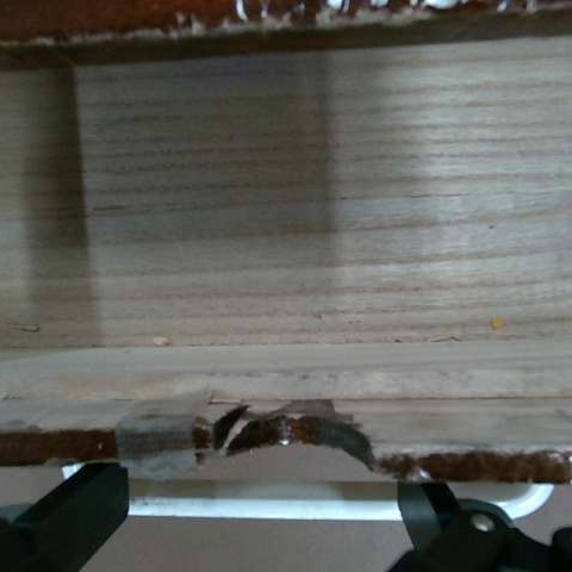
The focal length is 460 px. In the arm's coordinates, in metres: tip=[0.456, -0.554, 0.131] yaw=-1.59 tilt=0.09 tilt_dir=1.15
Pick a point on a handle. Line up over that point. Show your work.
Handle: at (263, 499)
Where the gripper would land: (267, 450)
Error right in the picture ≈ -0.002 m
Error up in the picture ≈ -0.022 m
Picture right, in the arm's axes = (cos(yaw), sin(yaw)) = (cos(-1.59), sin(-1.59)) = (-0.019, -1.000)
Picture up, in the arm's axes = (-sin(yaw), cos(yaw)) = (1.000, -0.019)
Move = error right * picture right + error up * picture up = -0.002 * (-0.019, -1.000) + (-0.022) * (1.000, -0.019) = (-0.022, 0.002) m
Goal = tip + move = (0.456, -0.554) + (-0.022, 0.002) = (0.434, -0.552) m
Distance to move = sqrt((-0.022)^2 + 0.002^2) = 0.022 m
Lined up already (within 0.02 m)? 0.022 >= 0.02, so no
